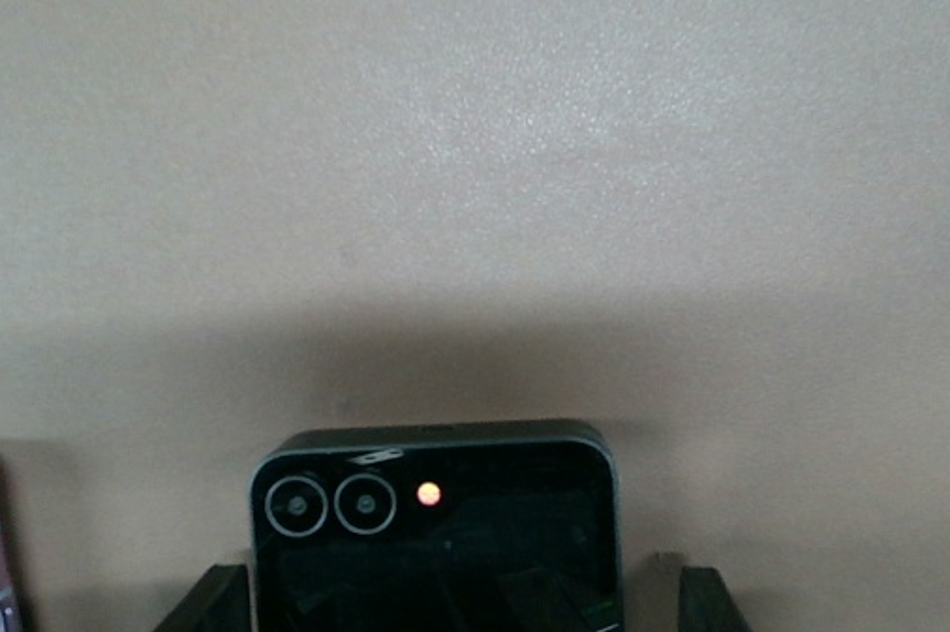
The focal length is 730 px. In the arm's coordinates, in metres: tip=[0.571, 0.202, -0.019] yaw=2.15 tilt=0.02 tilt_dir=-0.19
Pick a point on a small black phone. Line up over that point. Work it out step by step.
Small black phone: pixel (440, 582)
Going straight down, the gripper lands at: (465, 583)
Offset right in the image ≈ -0.002 m
Offset up in the image ≈ 0.014 m
Image right, in the arm's axes = (cos(yaw), sin(yaw)) = (cos(2.15), sin(2.15)) = (-0.547, 0.837)
Image up, in the arm's axes = (-sin(yaw), cos(yaw)) = (-0.837, -0.547)
Move = offset right × image right + offset up × image up = -0.002 × (-0.547, 0.837) + 0.014 × (-0.837, -0.547) = (-0.011, -0.009) m
Target = tip + move = (0.571, 0.202) + (-0.011, -0.009) = (0.560, 0.193) m
Length of the move = √((-0.011)² + (-0.009)²) = 0.014 m
Lined up before the move (within 0.02 m)? 0.014 < 0.02, so yes
